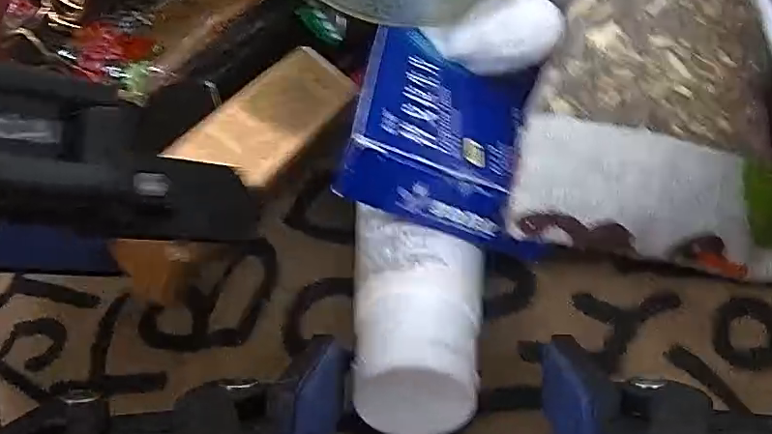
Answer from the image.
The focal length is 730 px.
Q: If I'm looking through this camera, how far away is the white tube?
A: 0.142 m.
Q: I'd like the real length of the white glove, please.
A: 0.039 m.
Q: How far off is the blue box from whoever took this picture?
A: 0.197 m.
Q: How far away from the viewer does the white glove sit?
A: 0.212 m.
